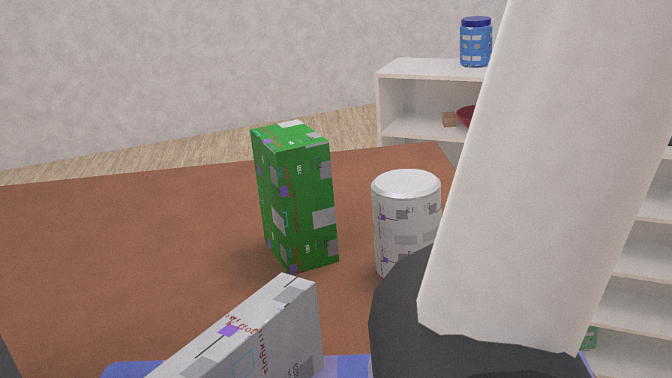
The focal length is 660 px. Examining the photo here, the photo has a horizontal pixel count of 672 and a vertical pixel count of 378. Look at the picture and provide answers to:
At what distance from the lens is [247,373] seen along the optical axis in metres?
0.508

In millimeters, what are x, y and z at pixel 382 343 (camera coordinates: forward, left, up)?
(333, -24, -77)

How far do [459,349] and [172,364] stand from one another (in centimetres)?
26.5

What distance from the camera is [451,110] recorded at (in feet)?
5.903

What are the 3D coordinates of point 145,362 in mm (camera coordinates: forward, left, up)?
(628, 180, -164)

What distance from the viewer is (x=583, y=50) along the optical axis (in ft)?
0.774

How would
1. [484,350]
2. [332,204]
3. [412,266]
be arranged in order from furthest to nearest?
[332,204] > [412,266] > [484,350]

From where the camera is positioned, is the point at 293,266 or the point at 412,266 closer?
the point at 412,266

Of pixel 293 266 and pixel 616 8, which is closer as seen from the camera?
pixel 616 8

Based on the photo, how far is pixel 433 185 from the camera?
68.7cm

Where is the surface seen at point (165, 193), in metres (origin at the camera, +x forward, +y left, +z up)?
(1.005, 0.259, -0.007)

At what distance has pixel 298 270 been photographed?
0.757m

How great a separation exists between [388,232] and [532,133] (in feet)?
1.470

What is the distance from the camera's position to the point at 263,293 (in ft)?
1.821

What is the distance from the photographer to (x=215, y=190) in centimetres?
100.3

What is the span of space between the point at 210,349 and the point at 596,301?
29.8cm

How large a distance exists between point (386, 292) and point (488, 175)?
0.383 ft

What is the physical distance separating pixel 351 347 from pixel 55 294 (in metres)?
0.362

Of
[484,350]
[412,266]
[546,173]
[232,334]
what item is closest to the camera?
[546,173]

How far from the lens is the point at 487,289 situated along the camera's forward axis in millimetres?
279

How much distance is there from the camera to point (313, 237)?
751 mm

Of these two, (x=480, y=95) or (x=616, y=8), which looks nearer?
(x=616, y=8)

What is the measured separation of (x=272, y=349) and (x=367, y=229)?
0.338m
